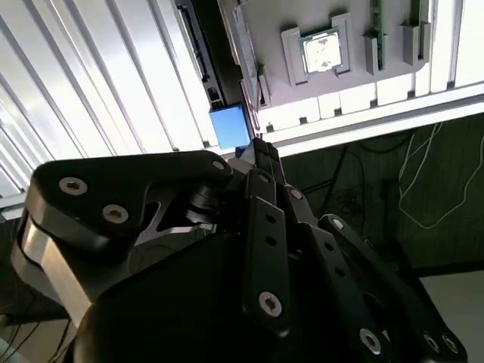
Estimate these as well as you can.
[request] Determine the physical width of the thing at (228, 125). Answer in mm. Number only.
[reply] 20
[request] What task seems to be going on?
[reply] handling small electronic parts near a fixture
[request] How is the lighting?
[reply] uneven, with bright overexposed areas and dark shadows
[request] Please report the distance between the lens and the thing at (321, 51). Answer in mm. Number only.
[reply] 290
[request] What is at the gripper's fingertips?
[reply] a small blue square object
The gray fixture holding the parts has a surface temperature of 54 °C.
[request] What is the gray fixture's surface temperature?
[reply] 54 °C
